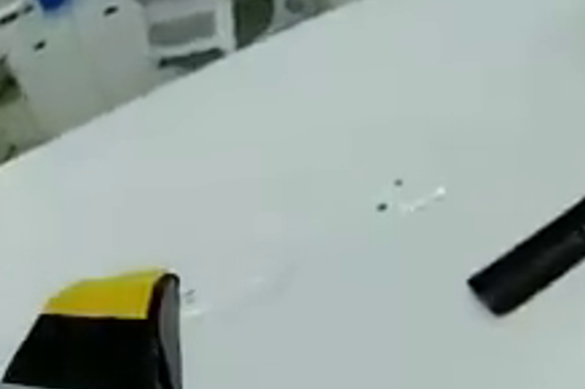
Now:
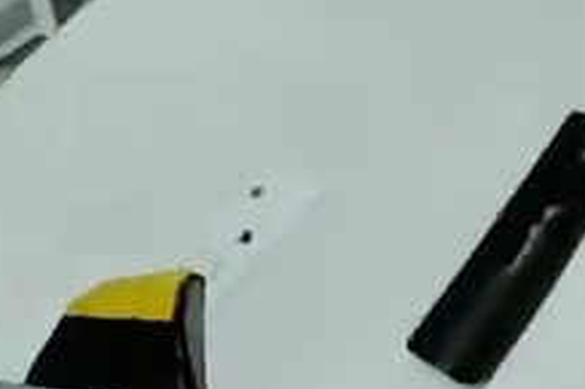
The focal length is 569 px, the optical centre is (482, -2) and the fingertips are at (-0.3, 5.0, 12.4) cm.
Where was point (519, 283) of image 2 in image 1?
[556, 260]
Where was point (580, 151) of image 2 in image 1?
out of view
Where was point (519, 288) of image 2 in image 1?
[554, 263]
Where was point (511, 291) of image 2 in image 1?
[550, 263]
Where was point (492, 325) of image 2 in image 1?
[533, 280]
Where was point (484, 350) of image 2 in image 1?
[520, 293]
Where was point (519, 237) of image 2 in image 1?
[564, 235]
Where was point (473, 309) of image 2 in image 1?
[525, 268]
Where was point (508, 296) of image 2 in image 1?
[547, 266]
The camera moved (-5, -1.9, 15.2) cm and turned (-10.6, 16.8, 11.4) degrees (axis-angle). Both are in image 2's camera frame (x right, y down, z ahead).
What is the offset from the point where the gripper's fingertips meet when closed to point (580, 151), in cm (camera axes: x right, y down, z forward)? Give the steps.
Same point in image 1: out of view, so can't triangulate
Estimated depth ≈ 27.8 cm
Right of the camera ≈ 5.0 cm
Down from the camera ≈ 7.8 cm
From the fingertips = (right, down, depth) − fingertips = (5.0, 7.8, 27.8) − (-0.3, 5.0, 12.4) = (5.3, 2.8, 15.4) cm
Between the fingers? no
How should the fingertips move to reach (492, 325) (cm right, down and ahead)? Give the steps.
Same point in image 1: (533, 280)
Lens distortion: large, but it has little effect on this depth
Corrected for the turn = (533, 280) rotated by (10.6, -16.8, -11.4) degrees = (409, 161)
Parallax in y = 161 − 325 = -164 px
Pixels from centre = 161 − (-2) = 163 px
Depth = (focal length × move down − pixels from centre × move ahead) ÷ parallax = (569 × (-1.9) − 163 × 15.2) ÷ (-164) = (-1081.1 − 2477.6) ÷ (-164) = -3558.7 ÷ (-164) = 21.7 cm
Right of the camera ≈ 0.4 cm
Down from the camera ≈ 14.2 cm
From the fingertips = (right, down, depth) − fingertips = (0.4, 14.2, 21.7) − (-0.3, 5.0, 12.4) = (0.7, 9.2, 9.3) cm
Between the fingers? no
